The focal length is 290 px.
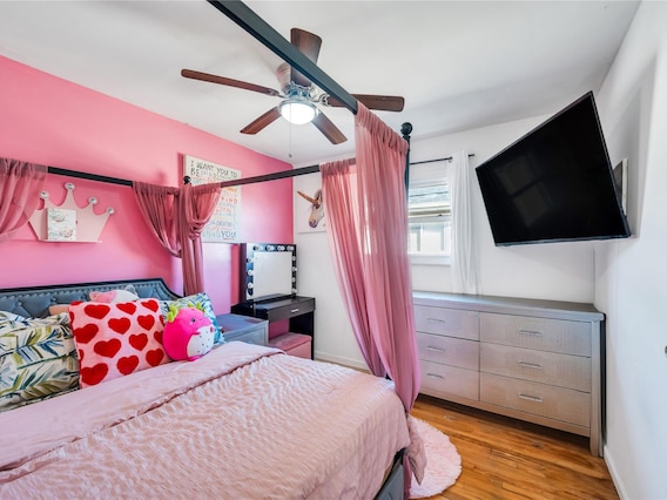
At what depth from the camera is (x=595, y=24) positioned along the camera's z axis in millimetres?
1480

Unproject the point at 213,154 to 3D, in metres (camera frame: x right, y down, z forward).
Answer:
(-1.22, -0.97, 2.93)

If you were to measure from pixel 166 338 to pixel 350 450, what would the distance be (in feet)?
4.20

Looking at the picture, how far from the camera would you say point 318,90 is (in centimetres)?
168

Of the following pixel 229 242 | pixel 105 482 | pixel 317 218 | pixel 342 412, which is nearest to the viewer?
pixel 105 482

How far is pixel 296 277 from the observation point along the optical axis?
3824mm

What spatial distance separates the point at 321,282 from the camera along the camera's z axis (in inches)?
145

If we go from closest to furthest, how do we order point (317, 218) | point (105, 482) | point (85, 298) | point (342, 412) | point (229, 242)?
point (105, 482)
point (342, 412)
point (85, 298)
point (229, 242)
point (317, 218)

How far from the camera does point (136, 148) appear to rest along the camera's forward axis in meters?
2.37

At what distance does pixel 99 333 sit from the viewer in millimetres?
1523

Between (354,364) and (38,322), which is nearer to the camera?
(38,322)

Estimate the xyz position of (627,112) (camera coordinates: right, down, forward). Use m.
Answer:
(1.58, -0.74, 1.52)

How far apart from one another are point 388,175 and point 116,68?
6.22ft

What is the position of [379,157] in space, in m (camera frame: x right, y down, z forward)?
(0.23, -0.46, 1.41)

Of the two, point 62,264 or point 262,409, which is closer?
point 262,409

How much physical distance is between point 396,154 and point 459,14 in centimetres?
74

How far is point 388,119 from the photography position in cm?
261

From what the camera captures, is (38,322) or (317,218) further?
(317,218)

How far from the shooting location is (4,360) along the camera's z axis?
133 cm

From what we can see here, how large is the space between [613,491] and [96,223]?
3717mm

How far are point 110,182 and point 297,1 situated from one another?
180 centimetres

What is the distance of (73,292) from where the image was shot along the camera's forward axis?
1941 mm

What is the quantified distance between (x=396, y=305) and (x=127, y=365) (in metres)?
1.48
